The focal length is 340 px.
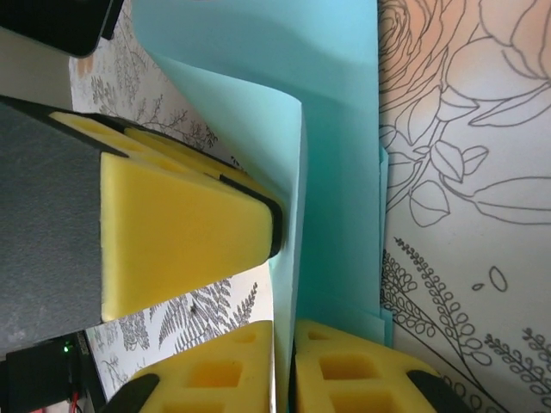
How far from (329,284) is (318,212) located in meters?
0.02

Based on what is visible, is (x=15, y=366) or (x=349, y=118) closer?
(x=349, y=118)

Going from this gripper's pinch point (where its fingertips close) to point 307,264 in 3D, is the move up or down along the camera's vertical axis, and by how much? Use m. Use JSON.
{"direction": "up", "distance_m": 0.019}

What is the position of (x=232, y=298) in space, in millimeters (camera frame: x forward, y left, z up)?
(131, 18, -36)

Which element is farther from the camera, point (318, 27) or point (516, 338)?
point (318, 27)

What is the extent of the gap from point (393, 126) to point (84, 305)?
7.8 cm

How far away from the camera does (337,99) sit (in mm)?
86

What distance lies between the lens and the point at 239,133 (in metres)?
0.11

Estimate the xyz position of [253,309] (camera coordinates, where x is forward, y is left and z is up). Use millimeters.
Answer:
(121, 9, -37)

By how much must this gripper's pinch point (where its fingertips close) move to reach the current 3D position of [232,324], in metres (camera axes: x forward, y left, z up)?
(0.039, 0.019, -0.011)

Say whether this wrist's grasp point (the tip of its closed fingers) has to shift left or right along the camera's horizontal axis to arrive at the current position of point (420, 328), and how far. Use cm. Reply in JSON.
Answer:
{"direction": "right", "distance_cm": 3.0}

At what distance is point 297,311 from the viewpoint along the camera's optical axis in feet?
0.33

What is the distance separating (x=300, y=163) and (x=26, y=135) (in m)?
0.06

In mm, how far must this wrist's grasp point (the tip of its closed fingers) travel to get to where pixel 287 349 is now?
19

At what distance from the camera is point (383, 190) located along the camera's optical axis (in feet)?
0.26

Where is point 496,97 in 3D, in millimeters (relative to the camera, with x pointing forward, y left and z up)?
(61, -40, 20)

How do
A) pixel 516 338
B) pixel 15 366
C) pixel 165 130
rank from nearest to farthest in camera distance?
pixel 516 338 < pixel 165 130 < pixel 15 366

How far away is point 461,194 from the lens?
2.59 inches

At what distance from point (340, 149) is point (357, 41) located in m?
0.03

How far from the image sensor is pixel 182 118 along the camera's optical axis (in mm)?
161

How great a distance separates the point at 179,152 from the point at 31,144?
0.140 feet

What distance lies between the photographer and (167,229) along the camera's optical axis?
0.232 feet

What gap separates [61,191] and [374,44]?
75mm

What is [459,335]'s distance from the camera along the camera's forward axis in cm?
6.7

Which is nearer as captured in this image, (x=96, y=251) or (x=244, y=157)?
(x=96, y=251)

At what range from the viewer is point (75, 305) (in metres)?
0.07

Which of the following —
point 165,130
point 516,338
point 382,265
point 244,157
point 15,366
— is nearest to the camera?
point 516,338
